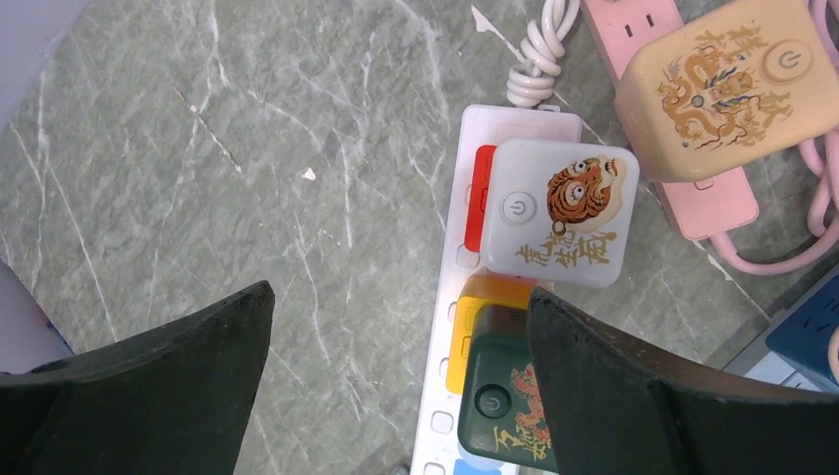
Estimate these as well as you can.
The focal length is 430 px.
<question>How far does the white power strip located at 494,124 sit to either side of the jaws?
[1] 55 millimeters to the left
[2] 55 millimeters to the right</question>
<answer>[2] 55 millimeters to the right</answer>
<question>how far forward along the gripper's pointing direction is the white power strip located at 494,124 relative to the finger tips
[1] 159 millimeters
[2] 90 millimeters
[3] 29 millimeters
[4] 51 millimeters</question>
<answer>[1] 159 millimeters</answer>
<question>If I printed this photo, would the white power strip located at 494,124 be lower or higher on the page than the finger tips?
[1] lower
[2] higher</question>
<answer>[2] higher</answer>
